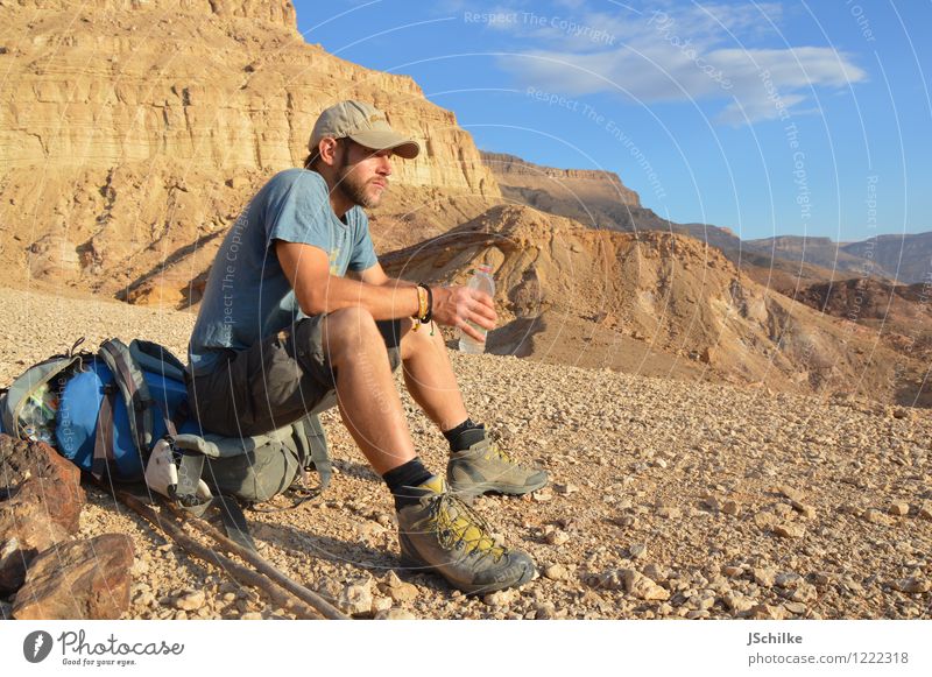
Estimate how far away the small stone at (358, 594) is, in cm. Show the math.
Edges: (355, 578), (355, 615)
True size ≈ 12.5 cm
Size in pixels = 615 − 578 = 37 px
Focal length ≈ 760 px
Depth = focal length × true size / size in pixels = 760 × 12.5 / 37 = 256.8 cm
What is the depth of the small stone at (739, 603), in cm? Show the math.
Edges: (723, 594), (750, 610)
True size ≈ 10.8 cm
Size in pixels = √((750 − 723)² + (610 − 594)²) = 31 px
Depth = focal length × true size / size in pixels = 760 × 10.8 / 31 = 264.8 cm
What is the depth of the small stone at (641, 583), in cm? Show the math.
Edges: (619, 572), (668, 599)
True size ≈ 20.0 cm
Size in pixels = √((668 − 619)² + (599 − 572)²) = 56 px
Depth = focal length × true size / size in pixels = 760 × 20.0 / 56 = 271.4 cm
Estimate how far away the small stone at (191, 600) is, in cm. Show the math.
Edges: (174, 601), (206, 601)
True size ≈ 10.6 cm
Size in pixels = 206 − 174 = 32 px
Depth = focal length × true size / size in pixels = 760 × 10.6 / 32 = 251.8 cm
